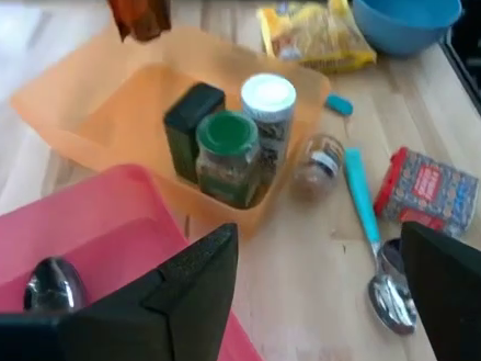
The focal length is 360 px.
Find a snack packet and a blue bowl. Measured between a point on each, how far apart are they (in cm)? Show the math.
Snack packet: pixel (312, 35), depth ≈ 44.8 cm
Blue bowl: pixel (408, 10), depth ≈ 54.6 cm
Offset in the image plane ≈ 17.3 cm
Depth offset = 54.6 - 44.8 = 9.8 cm
Total distance = sqrt(offset in the image plane^2 + depth offset^2) = sqrt(17.3^2 + 9.8^2) = 19.9 cm
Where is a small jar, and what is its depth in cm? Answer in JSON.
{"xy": [227, 167], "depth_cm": 26.3}
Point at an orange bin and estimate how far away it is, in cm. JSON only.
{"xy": [93, 104], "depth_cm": 40.6}
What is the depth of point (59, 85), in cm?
35.9
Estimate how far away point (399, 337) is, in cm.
29.2
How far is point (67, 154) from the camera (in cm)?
35.2
